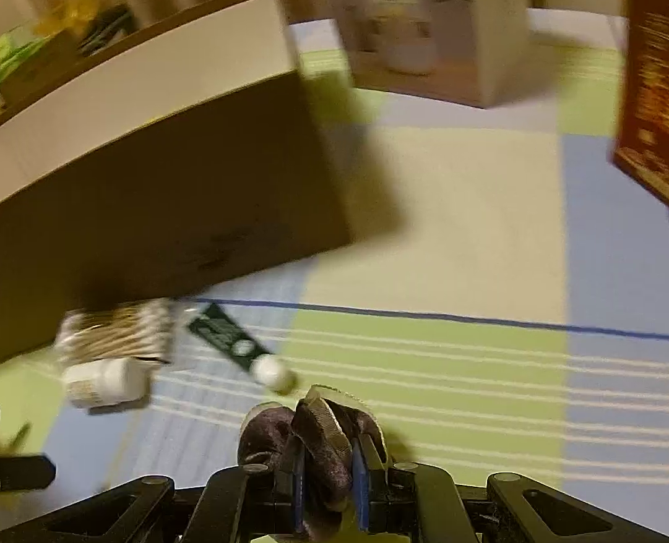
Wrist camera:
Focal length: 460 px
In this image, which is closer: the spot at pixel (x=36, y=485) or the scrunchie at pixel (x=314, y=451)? the scrunchie at pixel (x=314, y=451)
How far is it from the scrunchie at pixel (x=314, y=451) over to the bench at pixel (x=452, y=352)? 11.8 cm
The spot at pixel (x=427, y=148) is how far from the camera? 32.7 cm
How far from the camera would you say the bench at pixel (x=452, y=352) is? 21.9 cm
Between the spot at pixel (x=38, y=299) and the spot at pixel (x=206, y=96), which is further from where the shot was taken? the spot at pixel (x=206, y=96)
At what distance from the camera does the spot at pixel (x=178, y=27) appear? 37.6 cm
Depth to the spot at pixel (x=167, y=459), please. 21.8 cm
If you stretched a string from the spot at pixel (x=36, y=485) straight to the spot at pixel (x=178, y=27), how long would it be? 39.1 cm
